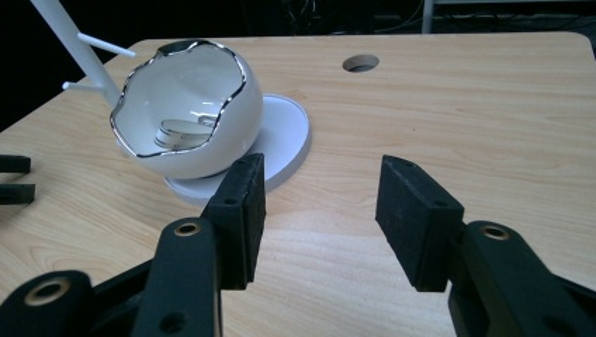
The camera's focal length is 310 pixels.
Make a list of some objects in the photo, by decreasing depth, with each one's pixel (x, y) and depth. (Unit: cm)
- white ceramic bowl: [194, 108]; 32.8 cm
- white mug tree: [283, 138]; 31.8 cm

